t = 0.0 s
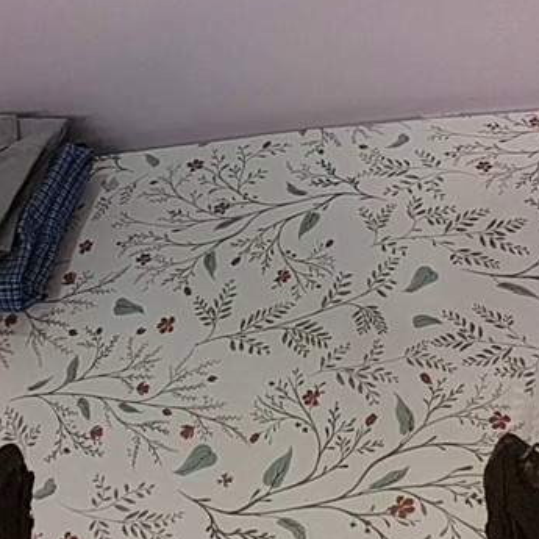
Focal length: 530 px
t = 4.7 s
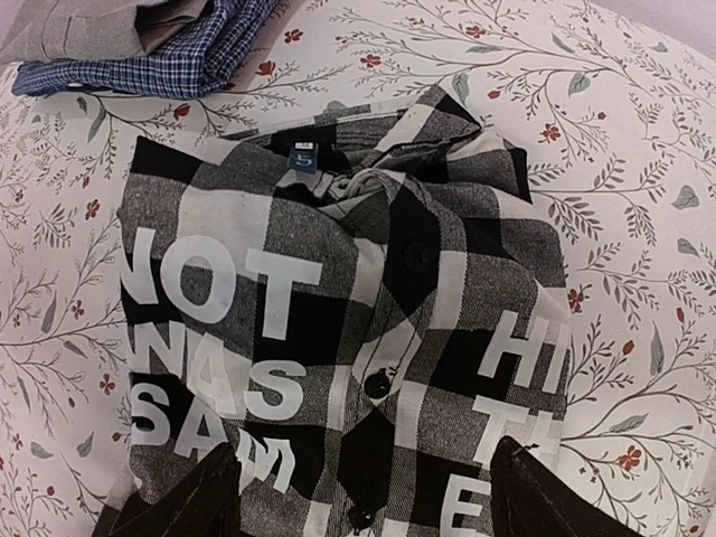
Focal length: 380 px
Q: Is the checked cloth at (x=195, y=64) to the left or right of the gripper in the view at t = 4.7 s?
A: Left
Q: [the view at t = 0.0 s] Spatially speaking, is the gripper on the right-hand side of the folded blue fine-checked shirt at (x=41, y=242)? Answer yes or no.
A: Yes
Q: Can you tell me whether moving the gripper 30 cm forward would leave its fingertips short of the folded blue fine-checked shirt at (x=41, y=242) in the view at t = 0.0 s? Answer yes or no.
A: Yes
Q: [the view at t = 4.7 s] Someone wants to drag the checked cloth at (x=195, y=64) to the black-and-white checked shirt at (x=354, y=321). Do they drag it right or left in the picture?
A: Right
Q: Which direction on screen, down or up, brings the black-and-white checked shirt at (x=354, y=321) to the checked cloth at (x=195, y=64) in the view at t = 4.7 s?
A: Up
